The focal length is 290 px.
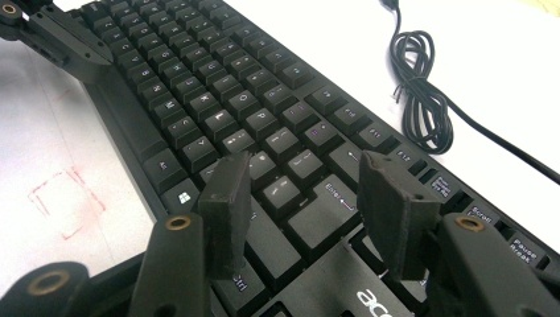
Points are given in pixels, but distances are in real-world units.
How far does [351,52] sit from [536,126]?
13.5cm

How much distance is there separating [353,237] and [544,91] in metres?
0.19

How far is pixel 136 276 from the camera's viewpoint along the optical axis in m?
0.07

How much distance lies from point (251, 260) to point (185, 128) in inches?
3.23

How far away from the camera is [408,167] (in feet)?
0.46

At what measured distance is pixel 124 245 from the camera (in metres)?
0.14

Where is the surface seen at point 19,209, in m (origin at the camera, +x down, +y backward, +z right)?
(0.028, -0.157, -0.143)

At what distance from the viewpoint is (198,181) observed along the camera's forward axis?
14.6cm

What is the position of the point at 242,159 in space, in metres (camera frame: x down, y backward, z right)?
(0.000, -0.093, -0.012)

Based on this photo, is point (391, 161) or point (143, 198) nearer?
point (391, 161)

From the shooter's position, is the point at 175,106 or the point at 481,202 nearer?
the point at 481,202

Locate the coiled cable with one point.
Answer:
(420, 93)

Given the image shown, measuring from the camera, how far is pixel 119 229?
0.15 m

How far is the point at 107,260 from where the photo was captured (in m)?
0.14

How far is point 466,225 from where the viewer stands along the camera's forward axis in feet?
0.21

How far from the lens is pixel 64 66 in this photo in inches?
6.81

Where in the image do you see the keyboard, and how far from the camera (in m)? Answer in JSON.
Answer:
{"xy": [218, 98], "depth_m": 0.178}

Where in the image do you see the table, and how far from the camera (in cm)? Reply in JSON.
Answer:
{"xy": [60, 198], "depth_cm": 16.1}

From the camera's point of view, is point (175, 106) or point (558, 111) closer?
point (175, 106)

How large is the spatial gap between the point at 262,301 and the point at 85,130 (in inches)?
6.40
